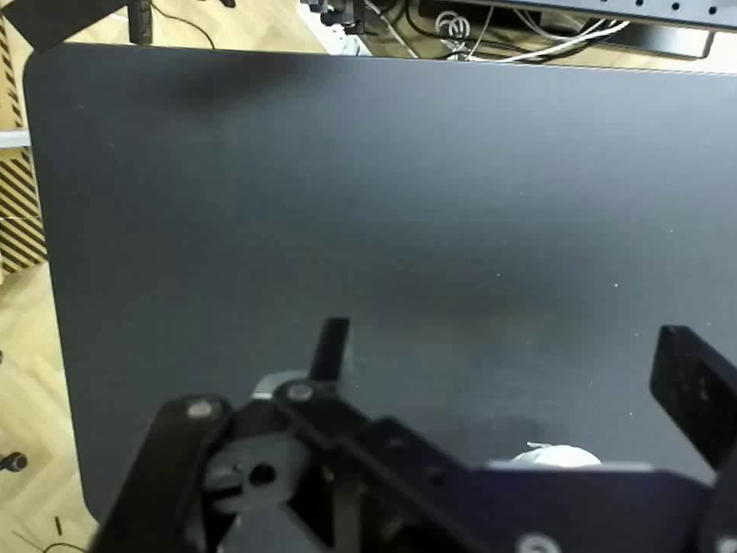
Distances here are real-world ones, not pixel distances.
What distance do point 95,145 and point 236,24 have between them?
0.81 m

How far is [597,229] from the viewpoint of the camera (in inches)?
22.05

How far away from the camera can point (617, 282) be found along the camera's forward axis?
1.870 feet

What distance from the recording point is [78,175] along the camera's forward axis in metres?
0.70

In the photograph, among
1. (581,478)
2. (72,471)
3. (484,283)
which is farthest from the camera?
(72,471)

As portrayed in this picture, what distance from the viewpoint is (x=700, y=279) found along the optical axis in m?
0.55

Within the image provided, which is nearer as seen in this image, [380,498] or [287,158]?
[380,498]

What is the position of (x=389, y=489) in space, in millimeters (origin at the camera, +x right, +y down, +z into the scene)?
(3, 31, 83)

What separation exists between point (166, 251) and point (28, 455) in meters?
1.62

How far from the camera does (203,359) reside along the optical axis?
0.73 meters

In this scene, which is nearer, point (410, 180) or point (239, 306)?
point (410, 180)

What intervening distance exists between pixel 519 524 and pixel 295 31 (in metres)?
1.41

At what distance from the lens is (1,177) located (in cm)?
154.1

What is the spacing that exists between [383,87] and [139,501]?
1.777 feet

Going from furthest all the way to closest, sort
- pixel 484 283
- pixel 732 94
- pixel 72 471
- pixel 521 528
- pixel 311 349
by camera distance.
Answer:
1. pixel 72 471
2. pixel 311 349
3. pixel 484 283
4. pixel 732 94
5. pixel 521 528

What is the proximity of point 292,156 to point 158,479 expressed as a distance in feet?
1.84

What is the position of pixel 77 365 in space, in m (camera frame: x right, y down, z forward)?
(-0.395, 0.121, 0.790)

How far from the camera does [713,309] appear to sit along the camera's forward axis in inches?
21.78

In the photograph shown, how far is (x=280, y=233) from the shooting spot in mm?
654

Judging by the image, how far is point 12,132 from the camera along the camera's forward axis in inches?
54.76

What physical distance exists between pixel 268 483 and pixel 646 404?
0.59 meters

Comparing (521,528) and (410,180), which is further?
(410,180)

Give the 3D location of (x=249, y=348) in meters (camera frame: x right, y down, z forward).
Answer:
(-0.147, 0.090, 0.712)
